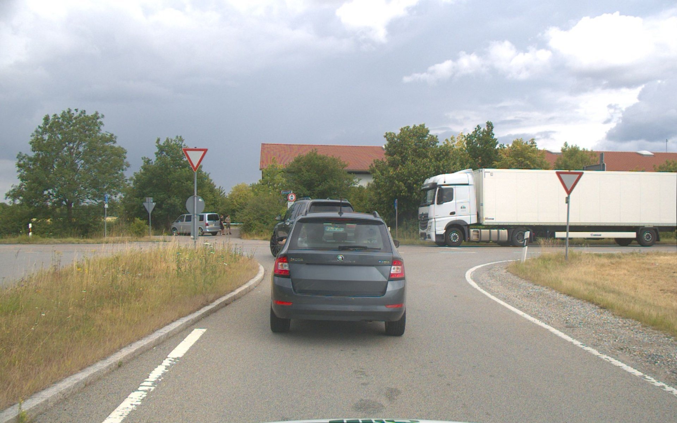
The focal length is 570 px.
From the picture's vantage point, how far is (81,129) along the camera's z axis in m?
39.1

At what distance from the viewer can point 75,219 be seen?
39.7 metres

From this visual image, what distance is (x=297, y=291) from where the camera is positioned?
245 inches

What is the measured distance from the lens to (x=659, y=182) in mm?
31766

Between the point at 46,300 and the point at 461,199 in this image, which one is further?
the point at 461,199

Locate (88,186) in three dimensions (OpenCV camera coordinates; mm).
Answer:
(-16785, -1352, 37418)

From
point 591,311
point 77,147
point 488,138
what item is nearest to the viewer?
point 591,311

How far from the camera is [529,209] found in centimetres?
3065

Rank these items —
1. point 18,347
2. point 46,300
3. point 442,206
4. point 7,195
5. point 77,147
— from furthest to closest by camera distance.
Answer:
1. point 77,147
2. point 7,195
3. point 442,206
4. point 46,300
5. point 18,347

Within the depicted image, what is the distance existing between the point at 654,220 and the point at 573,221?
482 centimetres

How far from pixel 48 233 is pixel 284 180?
24.5 meters

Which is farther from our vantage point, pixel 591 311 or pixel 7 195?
pixel 7 195

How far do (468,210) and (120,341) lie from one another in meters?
26.0

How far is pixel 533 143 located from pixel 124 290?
3985 cm

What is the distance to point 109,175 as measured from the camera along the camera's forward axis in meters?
39.7

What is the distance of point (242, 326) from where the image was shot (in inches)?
288

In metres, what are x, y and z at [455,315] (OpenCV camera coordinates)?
(1.69, 1.55, 8.63)

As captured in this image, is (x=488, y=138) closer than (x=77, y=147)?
No

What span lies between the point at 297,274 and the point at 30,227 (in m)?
37.6

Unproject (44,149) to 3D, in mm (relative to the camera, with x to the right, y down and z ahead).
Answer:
(-19570, -3656, 37261)

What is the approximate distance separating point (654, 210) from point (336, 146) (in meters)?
44.0

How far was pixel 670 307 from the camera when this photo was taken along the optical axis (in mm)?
9588

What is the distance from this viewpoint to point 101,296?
8319 millimetres
